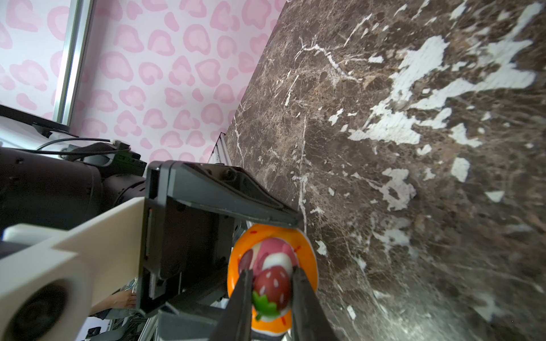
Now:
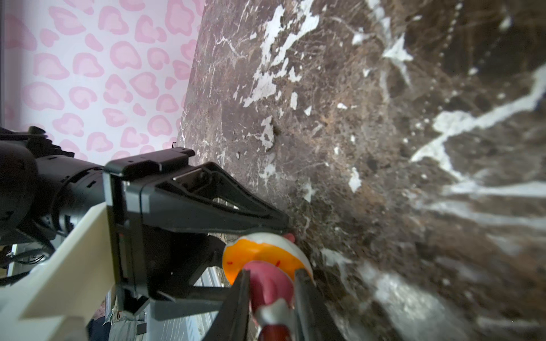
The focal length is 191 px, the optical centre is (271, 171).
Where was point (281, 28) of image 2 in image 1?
[438, 67]
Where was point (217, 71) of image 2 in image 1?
[302, 81]
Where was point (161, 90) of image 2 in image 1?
[222, 79]
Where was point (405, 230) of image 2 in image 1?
out of view
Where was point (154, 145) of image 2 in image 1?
[203, 132]
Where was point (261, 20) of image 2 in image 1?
[394, 45]
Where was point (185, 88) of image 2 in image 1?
[246, 82]
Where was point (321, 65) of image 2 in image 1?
[534, 144]
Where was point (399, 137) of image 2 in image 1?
out of view
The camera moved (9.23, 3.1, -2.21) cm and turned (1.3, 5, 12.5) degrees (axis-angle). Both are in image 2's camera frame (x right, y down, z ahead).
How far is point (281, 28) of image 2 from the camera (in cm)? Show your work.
Same point in image 1: (438, 67)
Lens distortion: small, but non-square pixels can throw off triangulation
Estimated depth ≈ 19.1 cm
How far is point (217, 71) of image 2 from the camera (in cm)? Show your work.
Same point in image 1: (302, 81)
Lens distortion: small, but non-square pixels can throw off triangulation
Estimated depth ≈ 35.6 cm
